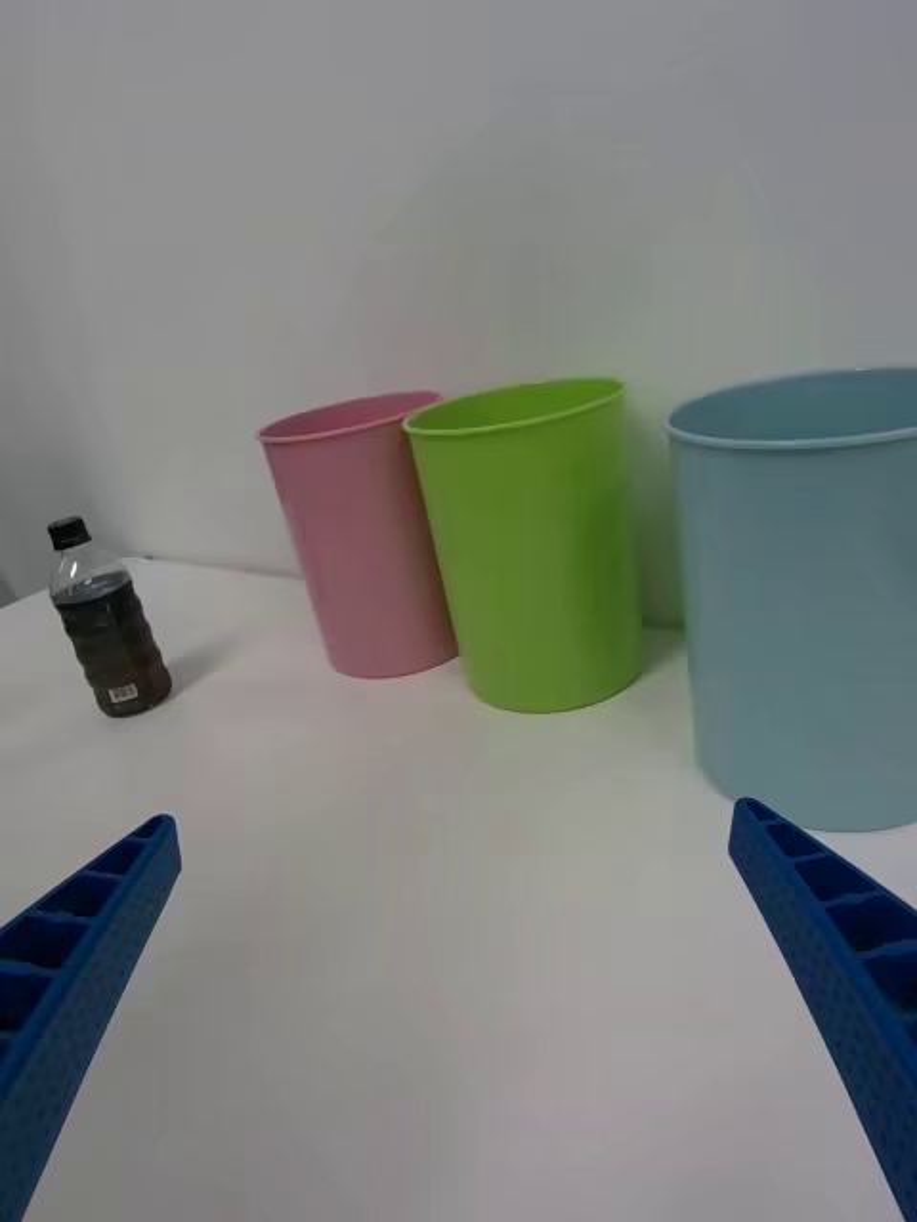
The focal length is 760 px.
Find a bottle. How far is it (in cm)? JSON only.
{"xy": [107, 623], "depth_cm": 62.7}
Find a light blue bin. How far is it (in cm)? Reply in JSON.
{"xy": [812, 594], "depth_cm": 33.5}
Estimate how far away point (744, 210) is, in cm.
44.1
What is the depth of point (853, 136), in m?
0.40
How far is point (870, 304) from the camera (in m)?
0.43
